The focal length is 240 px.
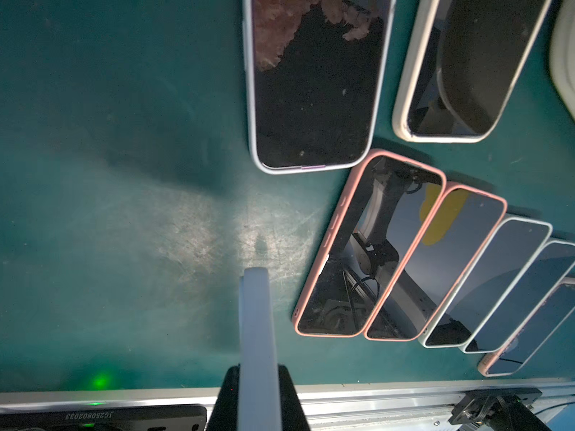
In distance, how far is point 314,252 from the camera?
18.6 centimetres

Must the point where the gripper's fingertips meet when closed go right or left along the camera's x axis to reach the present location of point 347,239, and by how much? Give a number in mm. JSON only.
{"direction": "right", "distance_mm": 53}

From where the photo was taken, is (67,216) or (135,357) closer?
(67,216)

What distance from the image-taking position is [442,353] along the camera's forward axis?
0.31m

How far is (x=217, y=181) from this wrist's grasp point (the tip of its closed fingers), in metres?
0.10

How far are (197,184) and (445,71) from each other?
15.5 cm

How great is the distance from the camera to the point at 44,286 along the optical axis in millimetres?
132

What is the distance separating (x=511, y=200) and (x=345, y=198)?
0.17m

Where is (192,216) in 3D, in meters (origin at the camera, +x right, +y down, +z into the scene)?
(-0.060, 0.001, 0.145)

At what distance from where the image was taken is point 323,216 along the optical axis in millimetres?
176

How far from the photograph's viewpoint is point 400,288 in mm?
223

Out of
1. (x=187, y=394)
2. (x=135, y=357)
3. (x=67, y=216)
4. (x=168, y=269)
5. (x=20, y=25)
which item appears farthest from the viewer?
(x=187, y=394)

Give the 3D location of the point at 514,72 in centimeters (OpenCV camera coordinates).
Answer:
(13.6, -8.0, 16.8)

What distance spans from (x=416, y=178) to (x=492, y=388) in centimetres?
44.1

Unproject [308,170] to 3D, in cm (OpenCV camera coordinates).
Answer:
(1.2, -2.4, 14.8)

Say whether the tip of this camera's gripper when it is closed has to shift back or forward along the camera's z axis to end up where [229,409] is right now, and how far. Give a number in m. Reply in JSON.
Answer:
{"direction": "back", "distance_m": 0.028}

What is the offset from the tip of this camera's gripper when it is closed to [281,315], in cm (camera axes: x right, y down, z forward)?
(0.4, 2.4, 11.1)

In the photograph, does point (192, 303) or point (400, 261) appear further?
point (400, 261)

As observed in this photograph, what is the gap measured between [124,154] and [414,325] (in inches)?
11.25

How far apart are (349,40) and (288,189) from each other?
0.08 m

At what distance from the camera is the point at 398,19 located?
0.14m

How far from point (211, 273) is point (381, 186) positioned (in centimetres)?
13.0

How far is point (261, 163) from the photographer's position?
0.14 metres

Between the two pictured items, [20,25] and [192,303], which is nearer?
[20,25]

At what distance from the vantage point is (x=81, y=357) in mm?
159

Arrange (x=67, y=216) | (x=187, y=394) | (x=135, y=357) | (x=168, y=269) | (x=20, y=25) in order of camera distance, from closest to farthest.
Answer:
(x=20, y=25)
(x=67, y=216)
(x=168, y=269)
(x=135, y=357)
(x=187, y=394)

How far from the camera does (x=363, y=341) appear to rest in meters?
0.25
